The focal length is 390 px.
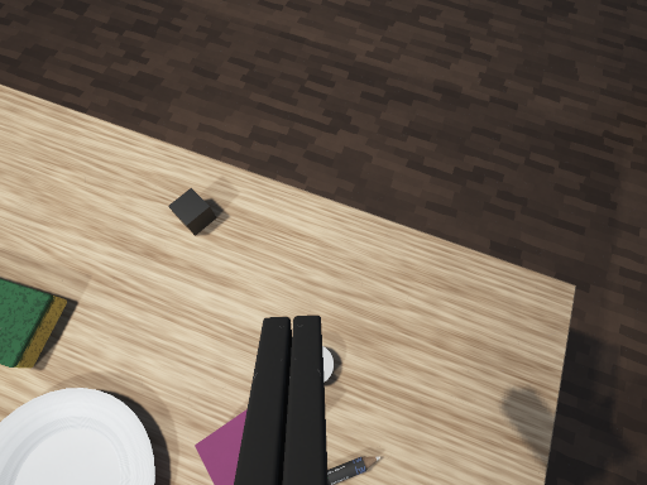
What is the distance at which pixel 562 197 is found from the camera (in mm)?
1279

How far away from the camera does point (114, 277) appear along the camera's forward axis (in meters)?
0.40

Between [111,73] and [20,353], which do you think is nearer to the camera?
[20,353]

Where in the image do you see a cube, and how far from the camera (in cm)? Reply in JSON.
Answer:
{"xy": [192, 211], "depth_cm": 39.4}

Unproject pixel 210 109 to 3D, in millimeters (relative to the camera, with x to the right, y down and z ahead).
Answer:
(-396, -466, 1369)

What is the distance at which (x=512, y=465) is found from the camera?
1.146 feet

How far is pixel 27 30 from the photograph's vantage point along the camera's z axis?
147.3 cm

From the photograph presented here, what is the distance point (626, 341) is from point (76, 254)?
136.4 cm

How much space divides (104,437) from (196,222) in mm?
210

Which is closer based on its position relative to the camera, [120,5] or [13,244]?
[13,244]

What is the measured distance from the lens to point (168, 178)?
44.0 centimetres

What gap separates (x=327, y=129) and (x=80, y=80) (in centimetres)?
90.7

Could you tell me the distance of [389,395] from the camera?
0.37 metres

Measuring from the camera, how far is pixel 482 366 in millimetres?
377

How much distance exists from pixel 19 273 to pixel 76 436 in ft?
0.57

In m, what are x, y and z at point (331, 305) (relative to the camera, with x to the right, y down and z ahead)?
(0.008, 0.063, 0.395)

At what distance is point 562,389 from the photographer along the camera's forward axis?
107.8cm

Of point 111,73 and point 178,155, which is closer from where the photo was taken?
point 178,155
